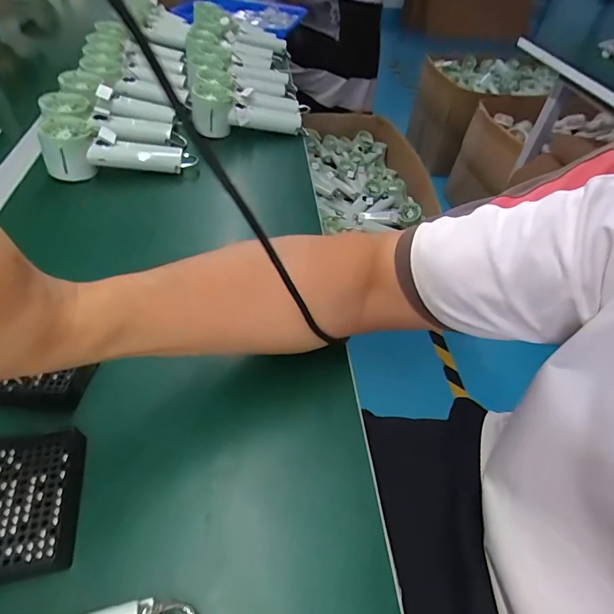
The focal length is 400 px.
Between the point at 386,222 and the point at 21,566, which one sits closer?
the point at 21,566

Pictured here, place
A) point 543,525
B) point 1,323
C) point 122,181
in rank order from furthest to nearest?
point 122,181 → point 543,525 → point 1,323

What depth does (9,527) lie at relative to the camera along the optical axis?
0.829 feet

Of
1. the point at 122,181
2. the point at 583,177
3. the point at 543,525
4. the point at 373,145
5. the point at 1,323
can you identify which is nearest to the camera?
the point at 1,323

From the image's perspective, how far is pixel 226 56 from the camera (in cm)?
79.7

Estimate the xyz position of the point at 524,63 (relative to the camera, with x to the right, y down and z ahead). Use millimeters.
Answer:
(1174, -1311, 2147)

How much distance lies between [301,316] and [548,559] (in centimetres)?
24.6

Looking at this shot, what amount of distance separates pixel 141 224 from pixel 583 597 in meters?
0.692

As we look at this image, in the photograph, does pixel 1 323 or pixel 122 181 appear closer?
pixel 1 323

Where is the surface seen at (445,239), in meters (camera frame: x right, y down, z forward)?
(0.098, -0.047, 0.281)

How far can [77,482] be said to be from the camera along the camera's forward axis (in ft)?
0.913

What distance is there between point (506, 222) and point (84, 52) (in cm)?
80.4

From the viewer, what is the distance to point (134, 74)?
70.5 cm

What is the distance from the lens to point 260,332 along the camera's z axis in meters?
0.282

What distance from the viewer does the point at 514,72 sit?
6.707ft

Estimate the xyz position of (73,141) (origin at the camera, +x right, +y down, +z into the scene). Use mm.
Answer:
(-296, -210, 505)

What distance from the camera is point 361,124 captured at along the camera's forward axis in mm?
1525

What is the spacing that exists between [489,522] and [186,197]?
562 millimetres

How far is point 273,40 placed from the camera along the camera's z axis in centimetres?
94.6

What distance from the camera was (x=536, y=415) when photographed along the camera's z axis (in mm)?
293

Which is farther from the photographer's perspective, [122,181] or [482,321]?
[122,181]

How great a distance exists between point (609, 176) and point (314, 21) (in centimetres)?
165.6

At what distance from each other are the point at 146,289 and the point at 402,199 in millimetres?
1157
